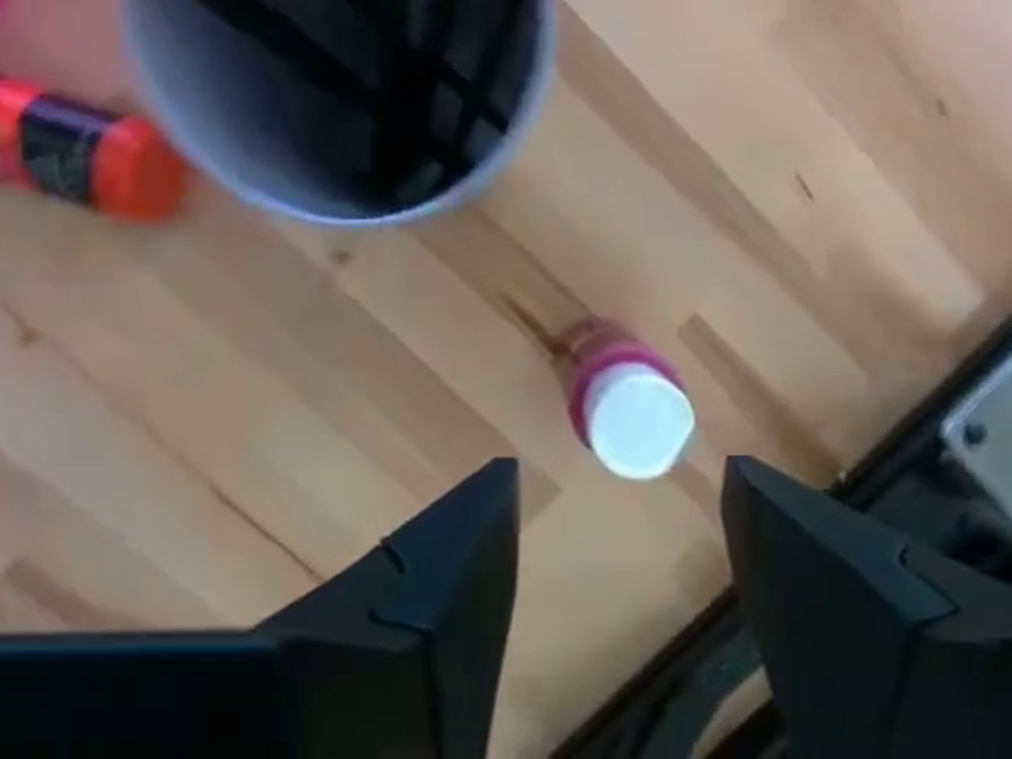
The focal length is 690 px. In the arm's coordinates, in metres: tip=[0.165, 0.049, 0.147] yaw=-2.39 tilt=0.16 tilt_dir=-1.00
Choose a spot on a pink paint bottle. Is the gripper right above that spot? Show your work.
Pink paint bottle: at (629, 407)
Going straight down, the gripper lands at: (608, 400)
Offset right in the picture ≈ 0.005 m
Offset up in the picture ≈ -0.002 m
Picture right, in the arm's axes = (cos(yaw), sin(yaw)) = (cos(-2.39), sin(-2.39)) = (-0.731, -0.683)
Picture up, in the arm's axes = (-sin(yaw), cos(yaw)) = (0.683, -0.731)
Move = offset right × picture right + offset up × picture up = 0.005 × (-0.731, -0.683) + (-0.002) × (0.683, -0.731) = (-0.005, -0.002) m
New position = tip + move = (0.165, 0.049) + (-0.005, -0.002) = (0.160, 0.047) m
Length of the move = √((-0.005)² + (-0.002)²) = 0.005 m
Lined up (within 0.02 m)? 0.005 < 0.02, so yes
